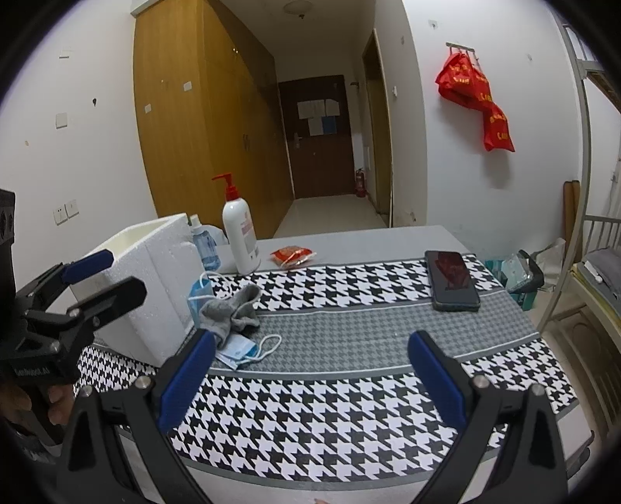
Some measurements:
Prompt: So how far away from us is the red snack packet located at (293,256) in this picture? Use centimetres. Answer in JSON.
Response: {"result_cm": 45.6}

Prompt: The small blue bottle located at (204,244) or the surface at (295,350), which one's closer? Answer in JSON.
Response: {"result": "surface at (295,350)"}

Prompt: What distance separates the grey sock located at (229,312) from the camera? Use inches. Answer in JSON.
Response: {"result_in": 11.2}

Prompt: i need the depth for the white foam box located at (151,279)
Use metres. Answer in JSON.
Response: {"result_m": 0.256}

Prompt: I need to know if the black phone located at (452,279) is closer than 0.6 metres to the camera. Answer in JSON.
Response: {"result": true}

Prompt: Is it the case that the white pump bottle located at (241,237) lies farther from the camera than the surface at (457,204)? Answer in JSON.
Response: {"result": false}

